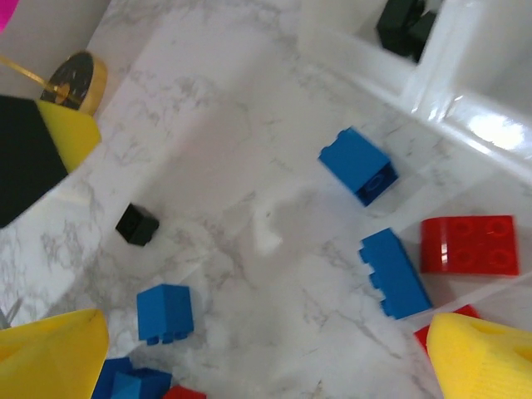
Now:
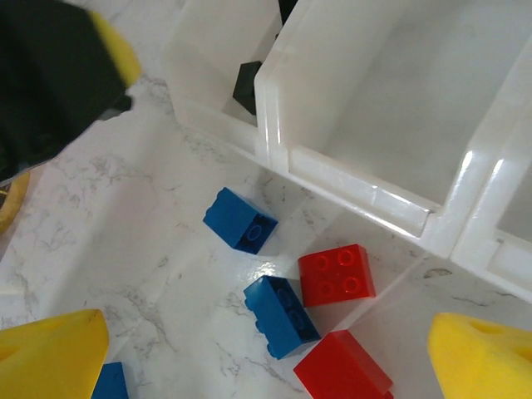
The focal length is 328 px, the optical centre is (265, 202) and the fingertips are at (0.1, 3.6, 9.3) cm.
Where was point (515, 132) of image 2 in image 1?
out of view
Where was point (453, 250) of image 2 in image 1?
out of view
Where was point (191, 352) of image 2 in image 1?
[271, 292]
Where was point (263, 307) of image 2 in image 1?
[384, 261]
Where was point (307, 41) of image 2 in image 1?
out of view
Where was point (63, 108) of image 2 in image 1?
out of view
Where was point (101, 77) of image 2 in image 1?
out of view
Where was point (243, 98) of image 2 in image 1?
[386, 32]
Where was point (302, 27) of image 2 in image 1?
out of view
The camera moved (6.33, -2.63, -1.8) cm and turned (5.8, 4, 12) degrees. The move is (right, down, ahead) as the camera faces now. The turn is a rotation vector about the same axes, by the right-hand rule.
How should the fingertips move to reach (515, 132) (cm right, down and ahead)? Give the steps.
Same point in image 1: out of view, so can't triangulate
Depth ~ 11.6 cm
Right of the camera ~ 9.0 cm
Down from the camera ~ -2.5 cm
From the fingertips = (right, down, depth) - fingertips = (9.0, -2.5, 11.6) - (0.1, 3.6, 9.3) = (8.9, -6.1, 2.3) cm
Between the fingers? no
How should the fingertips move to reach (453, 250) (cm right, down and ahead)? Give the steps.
Same point in image 1: out of view, so can't triangulate
Depth ~ 15.4 cm
Right of the camera = (x - centre x) * depth / focal length = (453 - 265) * 15.4 / 328 = 8.8 cm
Down from the camera = (y - centre y) * depth / focal length = (250 - 202) * 15.4 / 328 = 2.3 cm
From the fingertips = (right, down, depth) - fingertips = (8.8, 2.3, 15.4) - (0.1, 3.6, 9.3) = (8.7, -1.3, 6.1) cm
Between the fingers? no
